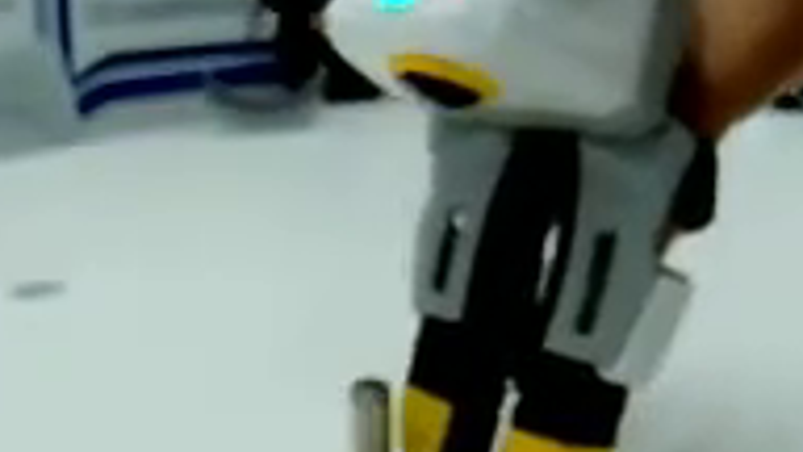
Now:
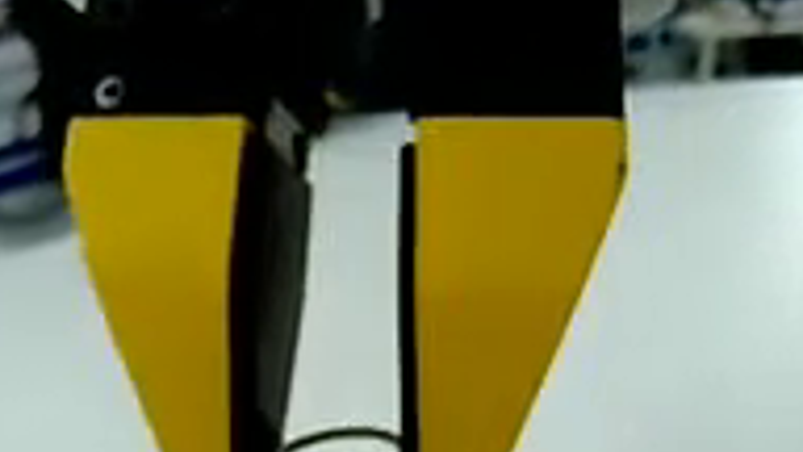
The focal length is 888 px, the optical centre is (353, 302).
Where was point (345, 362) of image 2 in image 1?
hidden
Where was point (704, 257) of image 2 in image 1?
out of view
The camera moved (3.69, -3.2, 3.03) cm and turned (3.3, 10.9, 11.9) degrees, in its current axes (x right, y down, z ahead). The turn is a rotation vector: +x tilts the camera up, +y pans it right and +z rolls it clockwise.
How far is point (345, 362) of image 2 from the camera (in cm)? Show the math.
In image 1: hidden, so can't triangulate
Estimated depth ≈ 49.3 cm
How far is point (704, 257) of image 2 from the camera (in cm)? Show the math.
In image 1: out of view, so can't triangulate
Estimated depth ≈ 56.0 cm
